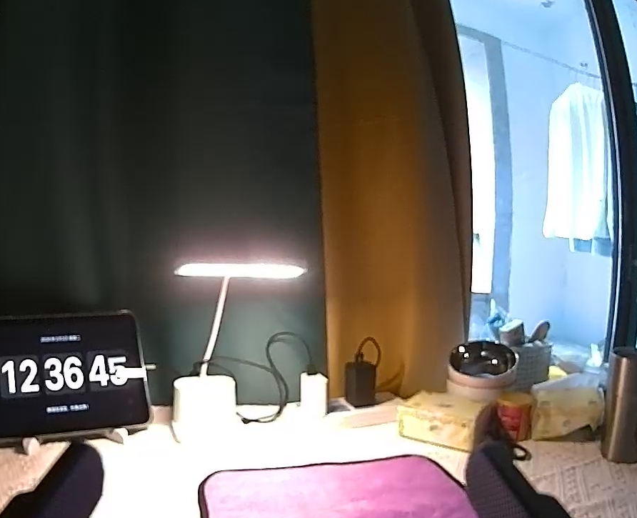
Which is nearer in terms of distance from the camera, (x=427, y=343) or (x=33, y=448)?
(x=33, y=448)

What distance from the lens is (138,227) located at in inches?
25.38

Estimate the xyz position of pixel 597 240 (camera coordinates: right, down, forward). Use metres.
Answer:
(1.346, -0.140, 1.805)

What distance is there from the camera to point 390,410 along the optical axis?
2.196 feet

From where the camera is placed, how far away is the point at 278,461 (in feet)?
1.712

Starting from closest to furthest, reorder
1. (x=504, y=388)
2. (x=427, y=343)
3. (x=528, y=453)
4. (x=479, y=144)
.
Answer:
(x=528, y=453)
(x=504, y=388)
(x=427, y=343)
(x=479, y=144)

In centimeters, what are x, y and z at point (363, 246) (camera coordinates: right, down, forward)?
(7.5, -2.1, 72.8)

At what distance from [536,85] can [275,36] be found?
7.244ft

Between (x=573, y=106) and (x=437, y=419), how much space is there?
1.968 meters

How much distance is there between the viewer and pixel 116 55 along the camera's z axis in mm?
609

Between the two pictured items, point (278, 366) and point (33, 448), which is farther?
point (278, 366)

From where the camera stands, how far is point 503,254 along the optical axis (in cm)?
247.5

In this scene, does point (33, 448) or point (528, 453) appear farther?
point (528, 453)

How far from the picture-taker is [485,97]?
2435mm

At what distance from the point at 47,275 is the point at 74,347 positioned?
0.130 m

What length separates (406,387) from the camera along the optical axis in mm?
745

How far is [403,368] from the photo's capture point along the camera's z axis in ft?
2.437

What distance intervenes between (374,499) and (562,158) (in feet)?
6.735

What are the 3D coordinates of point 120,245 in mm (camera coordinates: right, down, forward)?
(-309, -28, 638)

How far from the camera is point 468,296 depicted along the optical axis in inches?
30.30

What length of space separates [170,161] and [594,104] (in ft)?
6.583

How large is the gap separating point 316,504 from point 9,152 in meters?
0.676

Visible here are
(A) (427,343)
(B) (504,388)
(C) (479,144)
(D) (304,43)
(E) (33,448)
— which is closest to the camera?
(E) (33,448)
